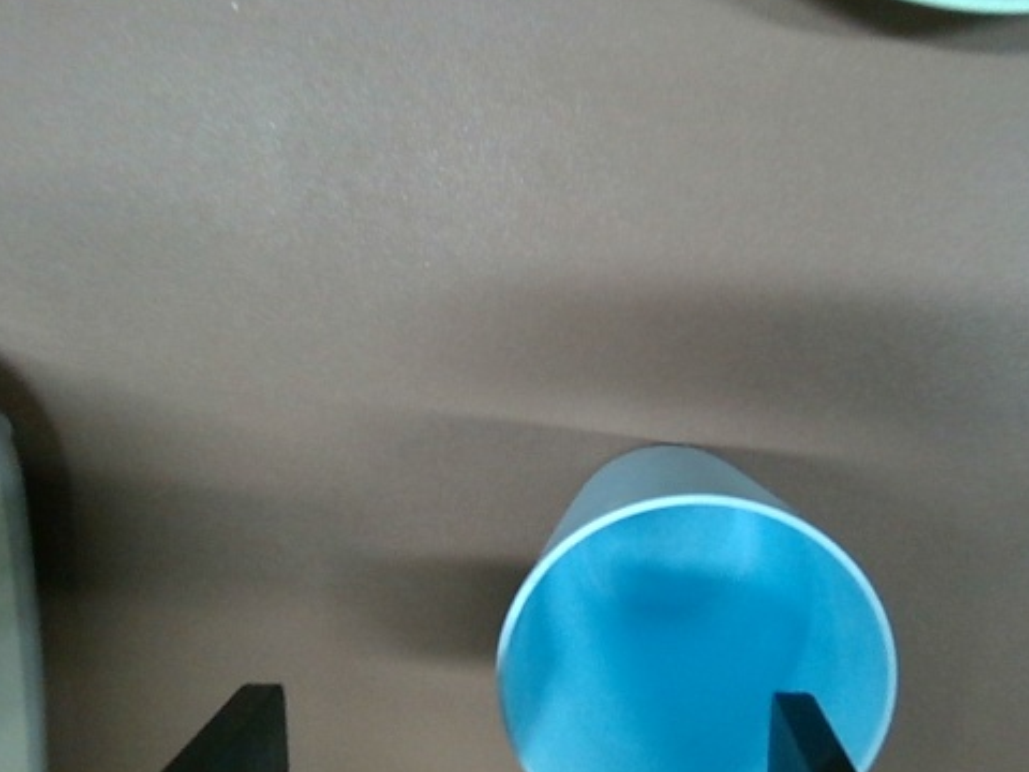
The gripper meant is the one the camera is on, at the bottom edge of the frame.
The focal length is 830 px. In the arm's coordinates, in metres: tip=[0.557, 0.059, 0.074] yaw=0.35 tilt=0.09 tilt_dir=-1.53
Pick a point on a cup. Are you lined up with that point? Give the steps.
Cup: at (697, 670)
Spot straight below the gripper: (531, 722)
Offset right in the image ≈ 0.040 m
Offset up in the image ≈ -0.013 m (measured parallel to the ground, though from here the point appears above the landing spot)
Image right, in the arm's axes = (cos(yaw), sin(yaw)) = (cos(0.35), sin(0.35)) = (0.939, 0.343)
Image up, in the arm's axes = (-sin(yaw), cos(yaw)) = (-0.343, 0.939)
Move = offset right × image right + offset up × image up = 0.040 × (0.939, 0.343) + (-0.013) × (-0.343, 0.939) = (0.042, 0.002) m
Goal = tip + move = (0.557, 0.059) + (0.042, 0.002) = (0.599, 0.061) m
Distance to move = √(0.042² + 0.002²) = 0.042 m
Lined up (within 0.02 m)? 0.042 ≥ 0.02, so no
